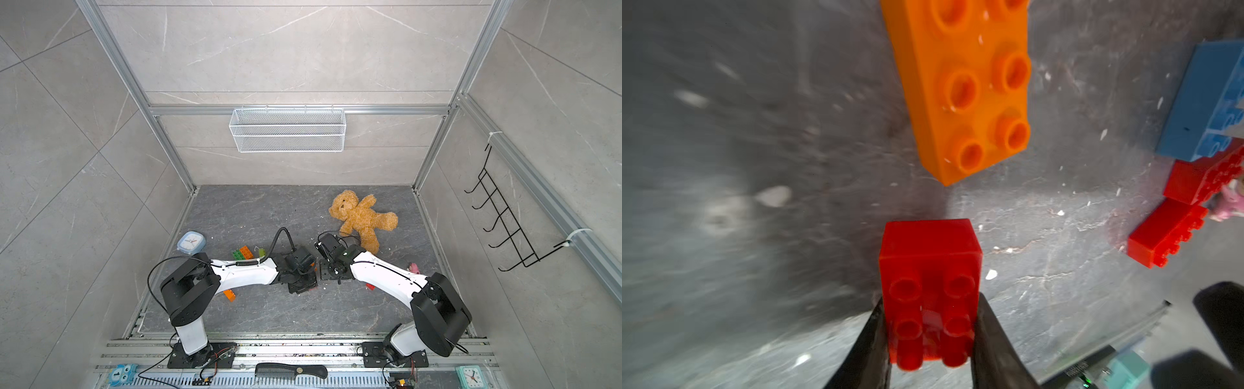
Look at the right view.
Aiming the tool tip at the small red brick at (930,256) without moving forward requires 0.0 inches left and 1.5 inches up.
Compared with the fingertips, the orange brick at (962,85) sits off to the side by 0.3 inches right.
Pointing the TCP at the orange brick at (962,85) means moving it in the image up.
The orange brick at (962,85) is at a depth of 2.0 inches.
